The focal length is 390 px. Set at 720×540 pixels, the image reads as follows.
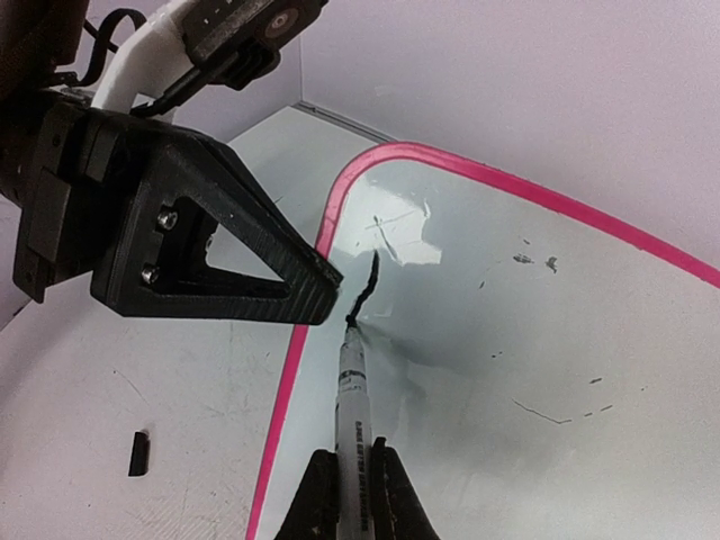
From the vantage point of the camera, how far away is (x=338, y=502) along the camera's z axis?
75 mm

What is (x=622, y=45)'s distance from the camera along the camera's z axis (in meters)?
0.297

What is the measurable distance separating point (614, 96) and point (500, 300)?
396 millimetres

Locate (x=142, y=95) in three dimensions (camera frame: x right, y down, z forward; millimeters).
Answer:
(-81, -69, 125)

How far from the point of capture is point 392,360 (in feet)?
0.449

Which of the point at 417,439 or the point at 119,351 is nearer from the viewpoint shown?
the point at 417,439

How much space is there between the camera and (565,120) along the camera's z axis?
40.6cm

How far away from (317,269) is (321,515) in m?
0.083

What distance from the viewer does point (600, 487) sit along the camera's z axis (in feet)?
0.409

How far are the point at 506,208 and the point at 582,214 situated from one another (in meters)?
0.026

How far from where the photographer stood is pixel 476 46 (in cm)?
41.6

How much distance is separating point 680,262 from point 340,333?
0.126 metres

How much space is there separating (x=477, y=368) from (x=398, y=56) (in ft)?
1.655

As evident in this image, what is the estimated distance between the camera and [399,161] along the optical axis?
120 millimetres

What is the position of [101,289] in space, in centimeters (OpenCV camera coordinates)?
(-9.0, 0.6, 12.0)

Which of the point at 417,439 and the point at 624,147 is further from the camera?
the point at 624,147

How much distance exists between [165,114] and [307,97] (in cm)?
58.3

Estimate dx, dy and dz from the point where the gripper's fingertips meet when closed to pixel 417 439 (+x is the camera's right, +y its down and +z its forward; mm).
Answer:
(24, 14, 47)

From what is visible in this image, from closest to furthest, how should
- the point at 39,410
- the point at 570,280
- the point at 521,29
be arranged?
1. the point at 570,280
2. the point at 39,410
3. the point at 521,29

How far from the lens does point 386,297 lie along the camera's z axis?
0.433 feet

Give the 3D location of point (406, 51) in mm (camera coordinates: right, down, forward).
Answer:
(77, -312, 483)

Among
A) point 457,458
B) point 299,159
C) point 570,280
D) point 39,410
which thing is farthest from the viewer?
point 299,159

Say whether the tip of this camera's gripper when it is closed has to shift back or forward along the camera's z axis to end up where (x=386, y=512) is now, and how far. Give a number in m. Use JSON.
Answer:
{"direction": "back", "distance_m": 0.026}

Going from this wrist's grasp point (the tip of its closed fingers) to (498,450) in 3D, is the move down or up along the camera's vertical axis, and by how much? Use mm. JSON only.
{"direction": "down", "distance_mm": 19}

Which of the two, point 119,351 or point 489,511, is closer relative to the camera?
point 489,511

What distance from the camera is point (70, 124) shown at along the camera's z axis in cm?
8.6

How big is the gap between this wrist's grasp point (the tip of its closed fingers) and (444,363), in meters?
0.052
